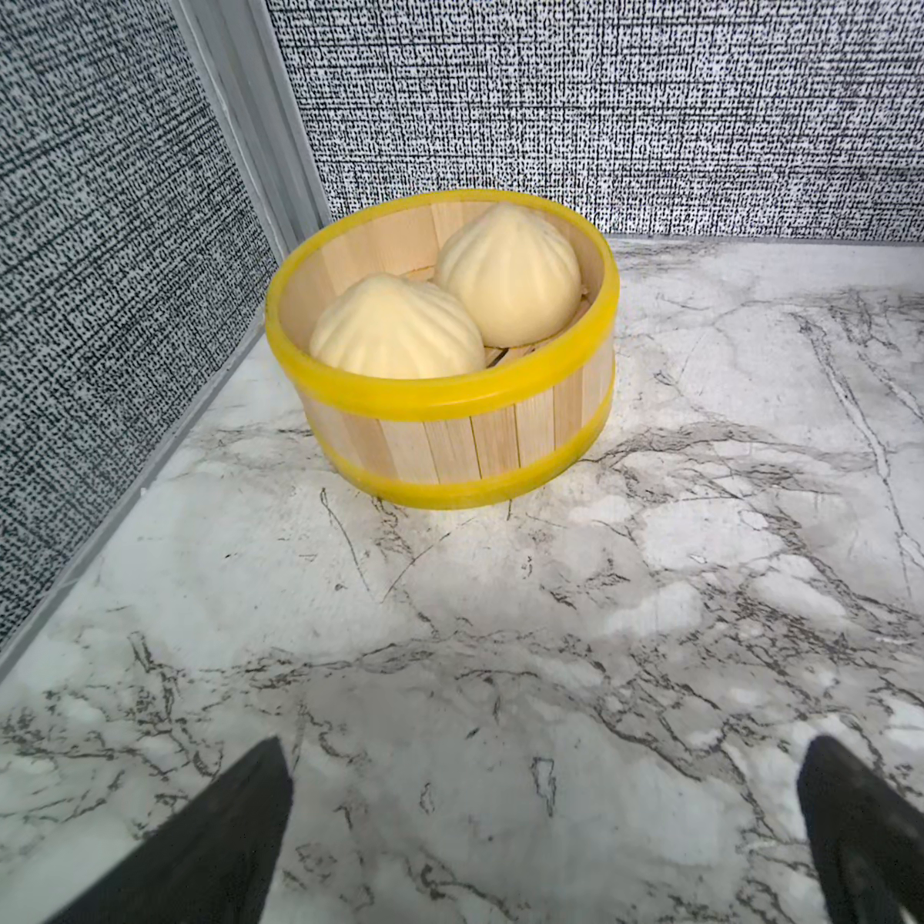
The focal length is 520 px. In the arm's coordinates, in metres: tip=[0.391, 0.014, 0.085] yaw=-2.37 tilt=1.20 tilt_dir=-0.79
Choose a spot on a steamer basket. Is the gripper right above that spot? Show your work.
Steamer basket: pixel (453, 444)
Spot straight below the gripper: (541, 841)
Gap right in the picture ≈ -0.032 m
Gap up in the picture ≈ 0.118 m
Picture right, in the arm's axes = (cos(yaw), sin(yaw)) = (cos(-2.37), sin(-2.37)) = (-0.717, -0.697)
Picture up, in the arm's axes = (-sin(yaw), cos(yaw)) = (0.697, -0.717)
Move = gap right × picture right + gap up × picture up = -0.032 × (-0.717, -0.697) + 0.118 × (0.697, -0.717) = (0.105, -0.062) m
Target = tip + move = (0.391, 0.014) + (0.105, -0.062) = (0.496, -0.048) m
Distance to move = √(0.105² + (-0.062)²) = 0.122 m
Lined up (within 0.02 m)? 0.122 ≥ 0.02, so no
